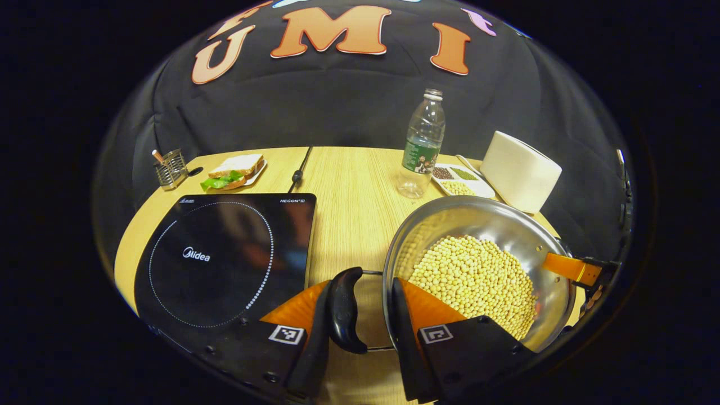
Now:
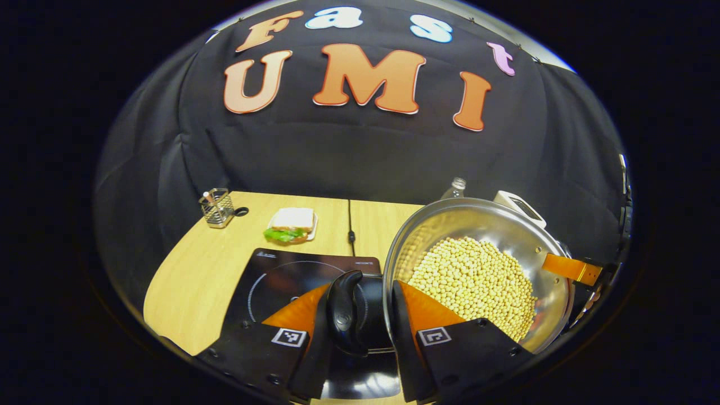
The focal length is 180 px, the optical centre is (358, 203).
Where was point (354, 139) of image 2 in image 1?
[315, 83]
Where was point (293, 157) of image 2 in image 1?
[254, 112]
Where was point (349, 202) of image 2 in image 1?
[310, 148]
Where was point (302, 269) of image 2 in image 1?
[216, 213]
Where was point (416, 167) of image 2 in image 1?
[391, 111]
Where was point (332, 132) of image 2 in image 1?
[291, 80]
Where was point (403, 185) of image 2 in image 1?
[378, 133]
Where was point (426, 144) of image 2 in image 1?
[400, 85]
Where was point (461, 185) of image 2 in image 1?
[436, 98]
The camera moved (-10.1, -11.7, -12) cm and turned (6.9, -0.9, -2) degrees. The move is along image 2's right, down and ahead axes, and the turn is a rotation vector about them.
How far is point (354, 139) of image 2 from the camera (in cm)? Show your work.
Match in image 1: (315, 83)
Lens distortion: too large to triangulate
Estimated depth ~ 61.0 cm
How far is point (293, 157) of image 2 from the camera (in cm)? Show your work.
Match in image 1: (254, 112)
Lens distortion: too large to triangulate
Estimated depth ~ 65.0 cm
